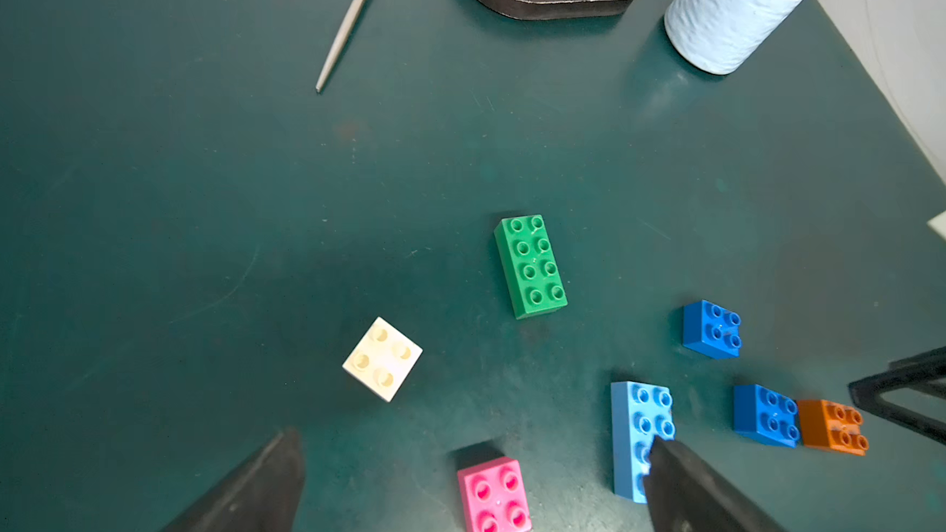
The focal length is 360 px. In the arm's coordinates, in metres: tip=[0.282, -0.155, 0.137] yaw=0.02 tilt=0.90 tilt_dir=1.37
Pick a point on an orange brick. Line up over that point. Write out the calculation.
Orange brick: at (832, 426)
Spot straight below the gripper: (417, 440)
Offset right in the image ≈ 0.289 m
Offset up in the image ≈ 0.005 m
Image right, in the arm's axes = (cos(yaw), sin(yaw)) = (cos(0.02), sin(0.02)) = (1.000, 0.020)
Image up, in the arm's axes = (-sin(yaw), cos(yaw)) = (-0.020, 1.000)
Move = offset right × image right + offset up × image up = 0.289 × (1.000, 0.020) + 0.005 × (-0.020, 1.000) = (0.289, 0.011) m
Target = tip + move = (0.282, -0.155) + (0.289, 0.011) = (0.571, -0.144) m
Distance to move = √(0.289² + 0.011²) = 0.289 m
Lined up already (within 0.02 m)? 0.289 ≥ 0.02, so no
